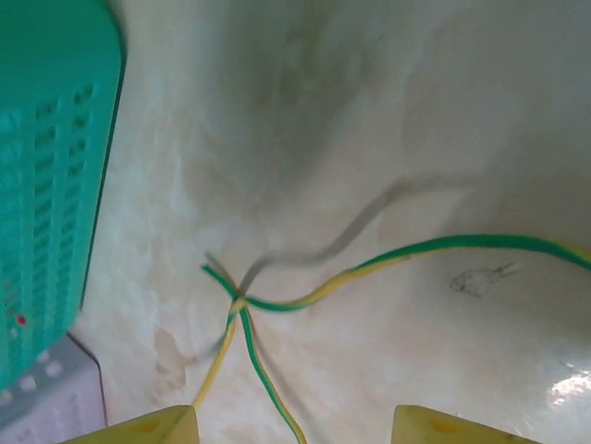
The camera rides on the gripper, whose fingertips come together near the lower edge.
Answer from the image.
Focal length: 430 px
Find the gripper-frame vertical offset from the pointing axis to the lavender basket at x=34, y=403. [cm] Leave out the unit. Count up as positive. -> -10.5
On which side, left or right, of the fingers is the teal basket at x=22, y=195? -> left
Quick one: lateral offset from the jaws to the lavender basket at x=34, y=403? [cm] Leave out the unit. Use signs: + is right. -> -14.9
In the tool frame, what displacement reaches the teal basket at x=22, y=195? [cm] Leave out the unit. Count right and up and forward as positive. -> (-8.6, 3.4, 6.1)
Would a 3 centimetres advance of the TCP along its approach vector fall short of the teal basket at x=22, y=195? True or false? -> True.
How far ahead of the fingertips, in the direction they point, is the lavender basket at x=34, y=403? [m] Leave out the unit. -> 0.116
